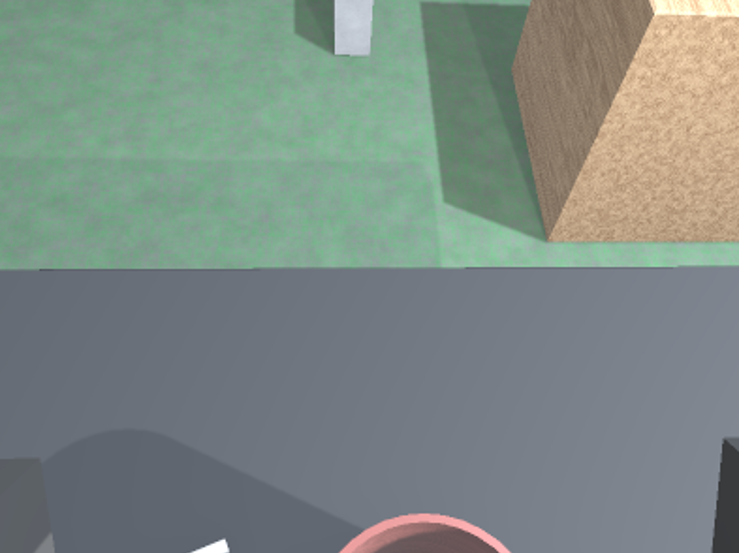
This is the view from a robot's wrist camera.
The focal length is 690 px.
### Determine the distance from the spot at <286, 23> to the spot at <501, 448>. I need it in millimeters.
1698 millimeters

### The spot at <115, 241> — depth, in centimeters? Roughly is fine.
144 centimeters

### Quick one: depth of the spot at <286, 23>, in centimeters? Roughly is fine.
184 centimeters

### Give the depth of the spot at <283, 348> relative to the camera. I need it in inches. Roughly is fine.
15 inches

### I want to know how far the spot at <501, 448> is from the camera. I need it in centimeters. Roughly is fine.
34 centimeters

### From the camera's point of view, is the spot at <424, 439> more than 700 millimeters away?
No

